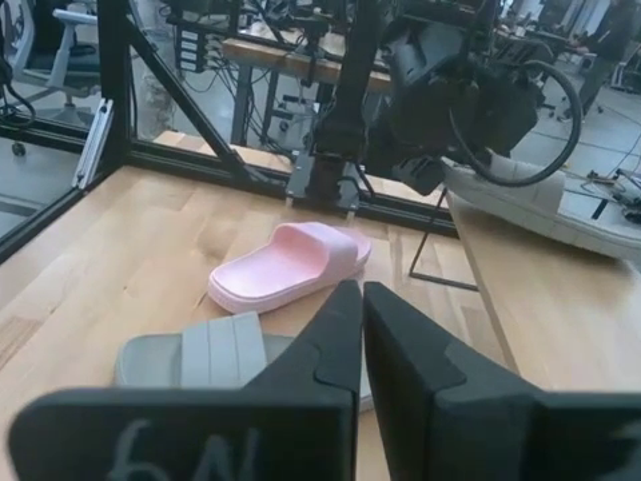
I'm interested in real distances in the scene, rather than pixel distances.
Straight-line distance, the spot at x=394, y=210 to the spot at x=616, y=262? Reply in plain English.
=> approx 36.1 cm
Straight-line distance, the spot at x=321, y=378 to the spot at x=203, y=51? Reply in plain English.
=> approx 217.7 cm
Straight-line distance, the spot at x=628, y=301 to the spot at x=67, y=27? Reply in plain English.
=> approx 273.9 cm
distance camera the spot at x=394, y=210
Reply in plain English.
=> 77.5 cm from the camera.
